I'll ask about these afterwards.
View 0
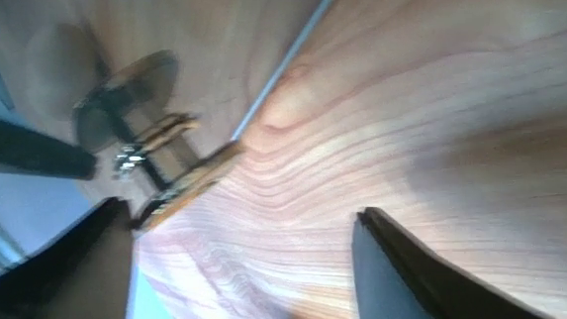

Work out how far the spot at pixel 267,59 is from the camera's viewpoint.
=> 160 mm.
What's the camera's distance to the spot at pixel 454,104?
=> 126 mm.
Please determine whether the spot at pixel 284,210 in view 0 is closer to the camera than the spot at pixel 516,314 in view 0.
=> No.
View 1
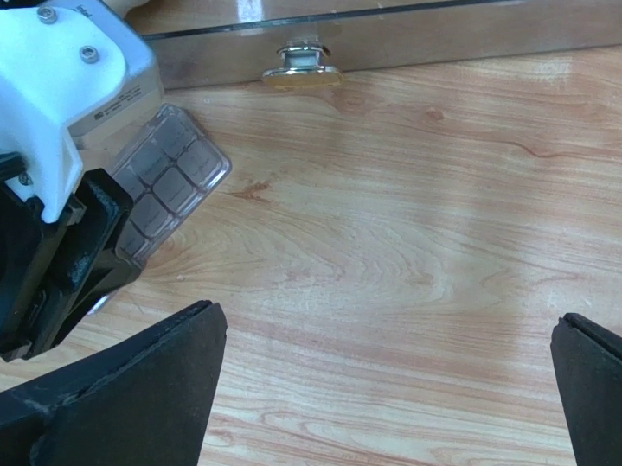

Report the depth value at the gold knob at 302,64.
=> 274 mm.
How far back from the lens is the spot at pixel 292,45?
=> 267 mm.
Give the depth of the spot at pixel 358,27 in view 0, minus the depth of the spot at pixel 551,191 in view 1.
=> -148 mm.
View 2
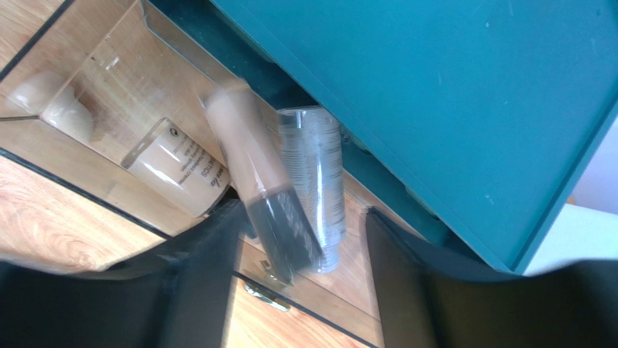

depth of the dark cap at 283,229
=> 152 mm.
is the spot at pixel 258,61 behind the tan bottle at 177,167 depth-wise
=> Yes.
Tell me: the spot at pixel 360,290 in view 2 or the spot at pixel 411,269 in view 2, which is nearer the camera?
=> The spot at pixel 411,269 in view 2.
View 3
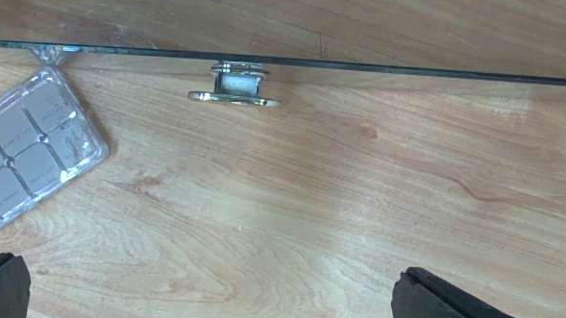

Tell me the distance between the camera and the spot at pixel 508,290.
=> 307 mm.
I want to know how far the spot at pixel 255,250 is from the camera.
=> 303 mm.
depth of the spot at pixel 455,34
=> 302 mm.
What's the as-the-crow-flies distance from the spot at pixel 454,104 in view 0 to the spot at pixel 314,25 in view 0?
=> 41 mm.
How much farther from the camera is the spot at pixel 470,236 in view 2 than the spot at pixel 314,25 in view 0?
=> 65 mm.
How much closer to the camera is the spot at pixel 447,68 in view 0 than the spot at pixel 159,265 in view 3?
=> 180 mm.
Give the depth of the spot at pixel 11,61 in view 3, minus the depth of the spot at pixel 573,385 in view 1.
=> 165 mm.
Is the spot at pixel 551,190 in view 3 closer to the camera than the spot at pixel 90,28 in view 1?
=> No.
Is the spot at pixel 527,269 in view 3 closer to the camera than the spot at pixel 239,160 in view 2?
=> No.
